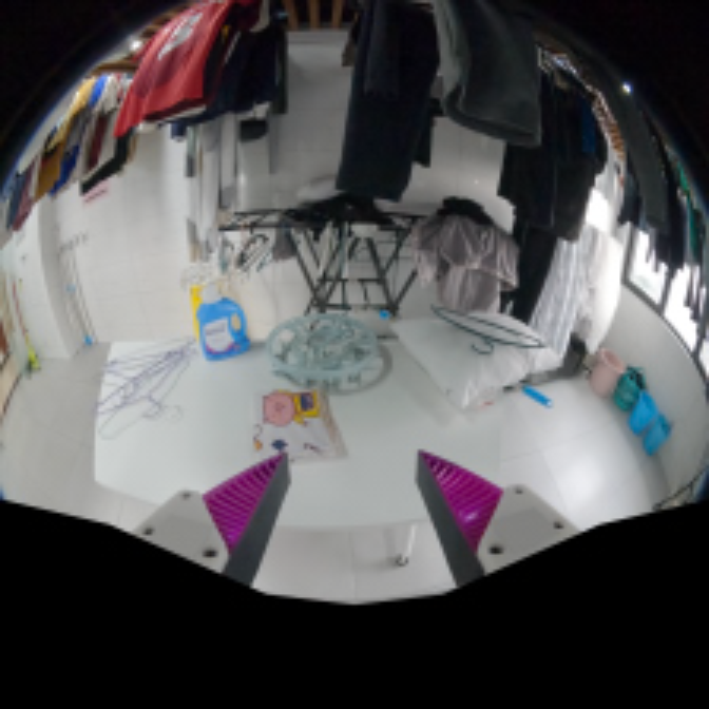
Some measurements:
Distance, the surface at (x=289, y=219) to the surface at (x=381, y=390)?
0.956m.
The surface at (x=134, y=406) is how far from the camera?
0.573m.
Please tell me the depth of the surface at (x=381, y=390) as seen from the camera.
0.734m.
